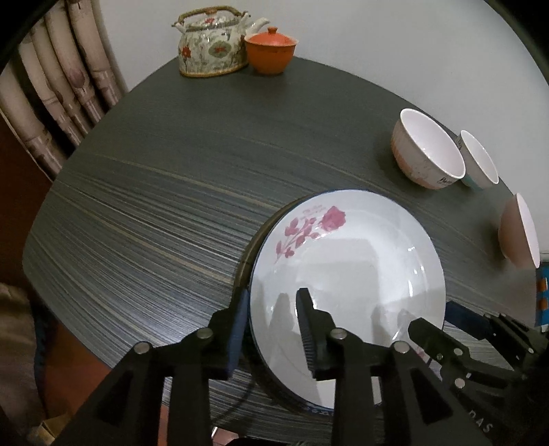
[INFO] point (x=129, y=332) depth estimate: 0.137 metres.
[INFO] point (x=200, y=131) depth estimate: 0.217 metres.
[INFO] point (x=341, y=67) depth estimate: 0.303 metres.
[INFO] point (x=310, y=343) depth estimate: 0.077 metres.
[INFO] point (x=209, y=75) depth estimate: 0.263 metres.
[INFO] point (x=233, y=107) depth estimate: 0.236 metres.
